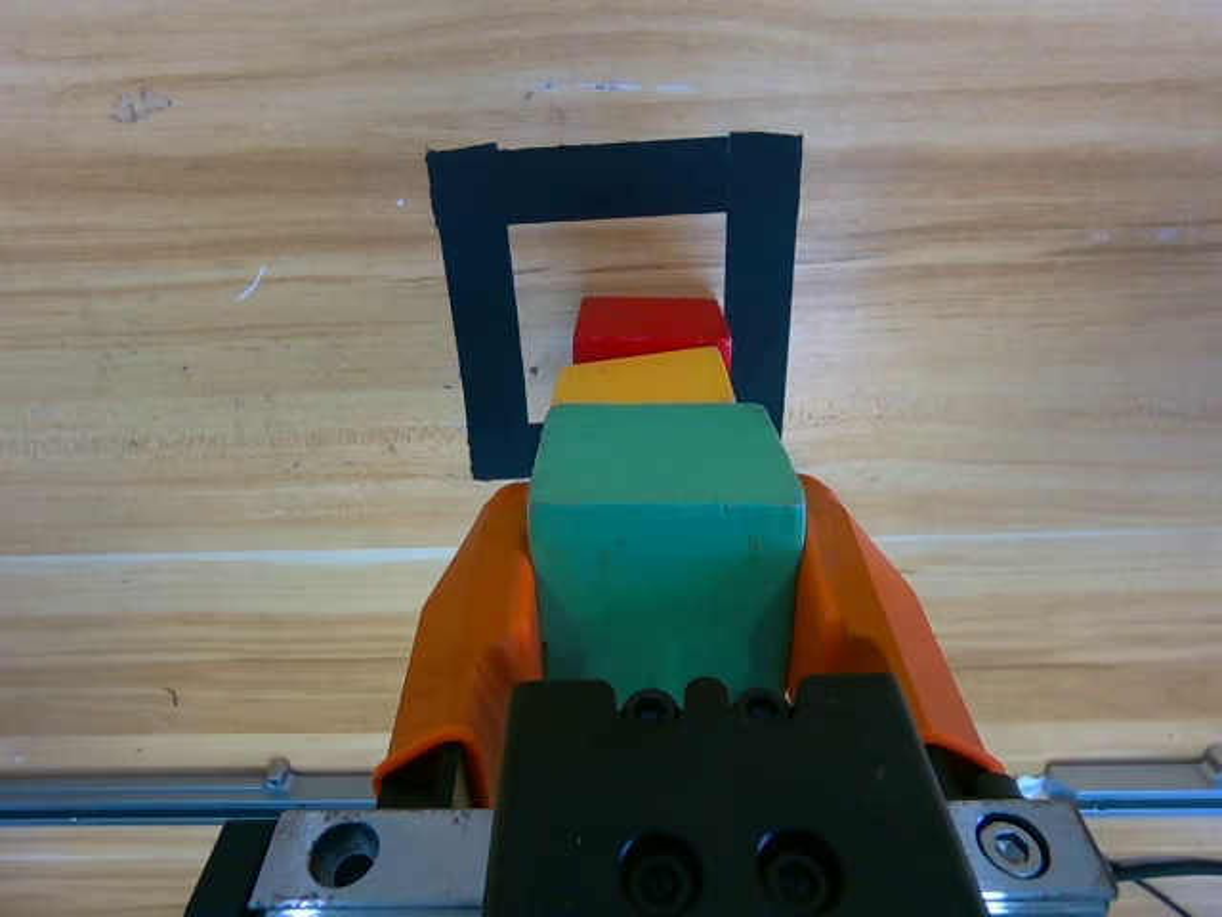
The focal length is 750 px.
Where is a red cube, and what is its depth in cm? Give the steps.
Position in the image: (653, 325)
Opposite edges: (576, 327), (730, 336)
Size in pixels = √((730 - 576)² + (336 - 327)²) = 154 px
True size ≈ 4.0 cm
Distance = focal length · true size / size in pixels = 750 · 4.0 / 154 = 19.5 cm
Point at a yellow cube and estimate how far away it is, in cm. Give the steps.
Position in the image: (646, 377)
Opposite edges: (559, 378), (727, 374)
Size in pixels = √((727 - 559)² + (378 - 374)²) = 168 px
True size ≈ 3.7 cm
Distance = focal length · true size / size in pixels = 750 · 3.7 / 168 = 16.5 cm
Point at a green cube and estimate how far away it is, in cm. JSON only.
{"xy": [663, 545], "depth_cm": 11.3}
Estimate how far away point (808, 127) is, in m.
0.201
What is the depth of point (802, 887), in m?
0.064
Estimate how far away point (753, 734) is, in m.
0.074
